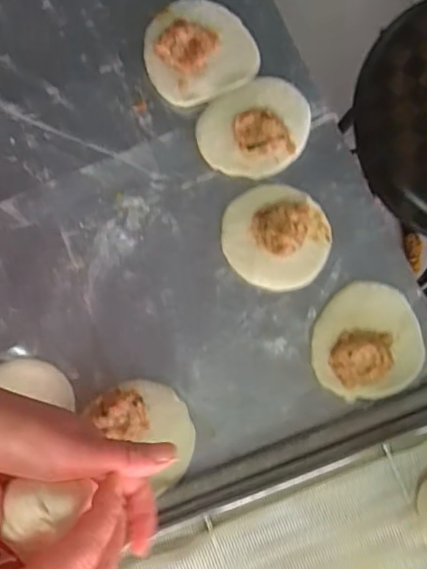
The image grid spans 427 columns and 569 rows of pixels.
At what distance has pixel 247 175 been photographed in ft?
1.719

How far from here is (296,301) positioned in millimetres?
505

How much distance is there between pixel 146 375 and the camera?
47.2 cm

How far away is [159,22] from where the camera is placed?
55.4 cm

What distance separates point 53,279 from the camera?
1.593ft

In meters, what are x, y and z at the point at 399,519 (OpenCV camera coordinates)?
(0.136, 0.178, 0.440)

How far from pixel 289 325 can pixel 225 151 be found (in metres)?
0.166

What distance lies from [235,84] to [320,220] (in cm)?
14.4

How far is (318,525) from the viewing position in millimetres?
432

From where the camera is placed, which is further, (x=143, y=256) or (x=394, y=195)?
(x=394, y=195)

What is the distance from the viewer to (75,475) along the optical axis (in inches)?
11.53

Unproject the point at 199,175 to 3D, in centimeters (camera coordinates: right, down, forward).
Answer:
(-1.6, -9.6, 52.1)

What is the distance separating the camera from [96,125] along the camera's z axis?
518 mm

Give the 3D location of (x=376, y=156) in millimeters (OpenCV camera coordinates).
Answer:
(188, -148, 724)

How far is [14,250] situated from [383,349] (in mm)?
323

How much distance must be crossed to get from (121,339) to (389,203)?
0.412 m

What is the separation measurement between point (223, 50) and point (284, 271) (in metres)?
0.211

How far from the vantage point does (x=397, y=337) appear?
0.505m

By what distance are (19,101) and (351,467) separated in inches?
16.42
